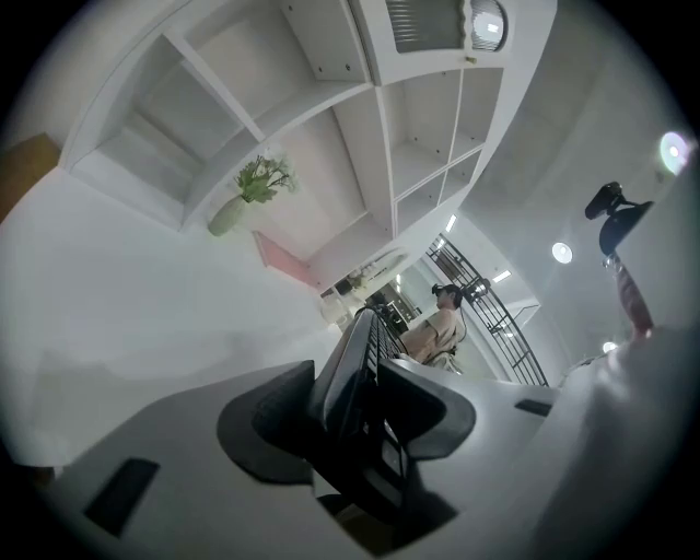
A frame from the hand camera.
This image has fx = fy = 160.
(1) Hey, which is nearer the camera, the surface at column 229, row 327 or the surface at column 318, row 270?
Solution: the surface at column 229, row 327
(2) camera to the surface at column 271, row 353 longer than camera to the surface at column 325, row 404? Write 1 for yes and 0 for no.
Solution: 1
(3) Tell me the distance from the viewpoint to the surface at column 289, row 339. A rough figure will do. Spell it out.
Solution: thirty-nine centimetres
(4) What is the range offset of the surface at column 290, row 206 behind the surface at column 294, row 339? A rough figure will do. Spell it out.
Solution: fifteen centimetres
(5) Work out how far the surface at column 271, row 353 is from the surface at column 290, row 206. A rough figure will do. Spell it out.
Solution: forty-nine centimetres
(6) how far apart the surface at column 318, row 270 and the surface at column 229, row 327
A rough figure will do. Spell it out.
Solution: sixty-three centimetres
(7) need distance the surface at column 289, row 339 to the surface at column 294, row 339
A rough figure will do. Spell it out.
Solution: two centimetres
